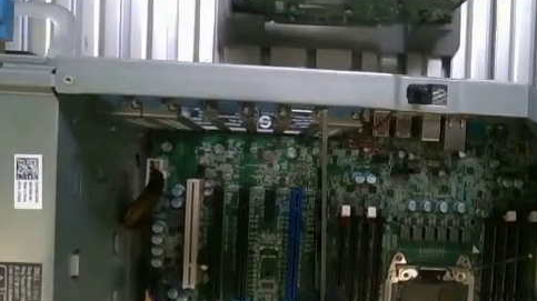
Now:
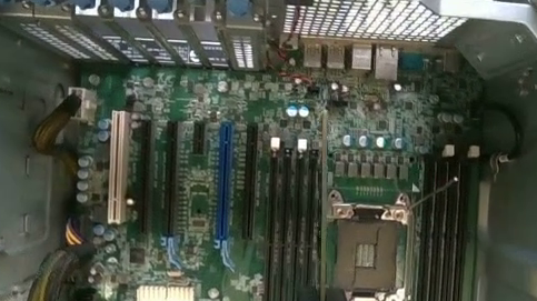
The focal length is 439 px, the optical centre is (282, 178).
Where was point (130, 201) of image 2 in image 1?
[204, 267]
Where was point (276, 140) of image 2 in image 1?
[346, 208]
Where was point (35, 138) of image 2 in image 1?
[124, 217]
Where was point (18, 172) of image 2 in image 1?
[110, 252]
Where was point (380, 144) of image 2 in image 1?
[444, 209]
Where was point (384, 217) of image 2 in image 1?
[445, 277]
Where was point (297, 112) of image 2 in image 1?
[365, 179]
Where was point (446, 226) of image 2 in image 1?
[505, 285]
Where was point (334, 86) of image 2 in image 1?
[400, 154]
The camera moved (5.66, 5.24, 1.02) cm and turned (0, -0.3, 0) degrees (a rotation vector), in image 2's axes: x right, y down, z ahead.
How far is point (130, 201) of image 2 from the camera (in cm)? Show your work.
Match in image 1: (204, 267)
Lens distortion: small
Without the rotation = (204, 267) rotated by (0, 0.3, 0) degrees = (206, 267)
Parallax in x = 206 - 130 = 76 px
Pixels from centre = 206 - 282 = -76 px
Depth = (focal length * move right - pixels from centre * move ahead) / parallax = (439 * 5.66 - (-76) * 1.02) / 76 = (2484.74 - (-77.52)) / 76 = 2562.26 / 76 = 33.7 cm
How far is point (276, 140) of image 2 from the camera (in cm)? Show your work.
Match in image 1: (346, 208)
Lens distortion: small
Without the rotation = (346, 208) rotated by (0, 0.3, 0) degrees = (348, 208)
Parallax in x = 348 - 276 = 72 px
Pixels from centre = 348 - 282 = 66 px
Depth = (focal length * move right - pixels from centre * move ahead) / parallax = (439 * 5.66 - 66 * 1.02) / 72 = (2484.74 - 67.32) / 72 = 2417.42 / 72 = 33.6 cm
